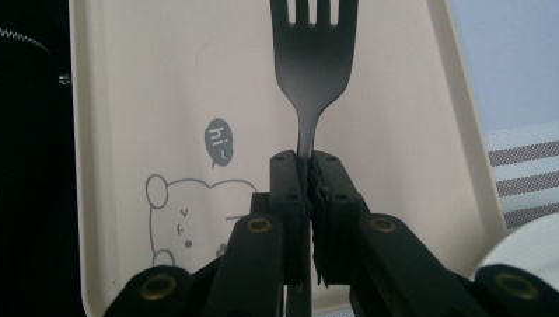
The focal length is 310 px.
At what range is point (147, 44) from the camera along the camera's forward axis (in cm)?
21.0

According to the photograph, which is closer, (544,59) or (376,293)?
(376,293)

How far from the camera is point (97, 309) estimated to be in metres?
0.174

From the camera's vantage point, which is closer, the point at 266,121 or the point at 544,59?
the point at 266,121

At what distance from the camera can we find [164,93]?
0.673 feet

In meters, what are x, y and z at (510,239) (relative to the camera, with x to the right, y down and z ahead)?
(0.137, 0.048, 0.181)

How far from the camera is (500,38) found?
9.78 inches

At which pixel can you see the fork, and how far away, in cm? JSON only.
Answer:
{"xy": [313, 54], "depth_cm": 10.3}

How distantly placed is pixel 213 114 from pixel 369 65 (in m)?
0.120

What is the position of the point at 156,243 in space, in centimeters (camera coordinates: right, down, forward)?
(-7.7, 5.3, 18.9)

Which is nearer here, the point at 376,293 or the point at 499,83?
the point at 376,293

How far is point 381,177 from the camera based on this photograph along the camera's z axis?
21.4 centimetres

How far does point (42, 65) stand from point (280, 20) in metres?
0.195

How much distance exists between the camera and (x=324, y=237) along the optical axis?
3.06 inches

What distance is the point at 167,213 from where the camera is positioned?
0.193 m

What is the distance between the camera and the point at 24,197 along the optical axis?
0.640 feet

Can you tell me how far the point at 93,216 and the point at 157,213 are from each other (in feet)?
0.122

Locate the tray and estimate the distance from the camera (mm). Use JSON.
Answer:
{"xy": [142, 77], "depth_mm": 205}

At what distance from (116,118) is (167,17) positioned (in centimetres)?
8.1
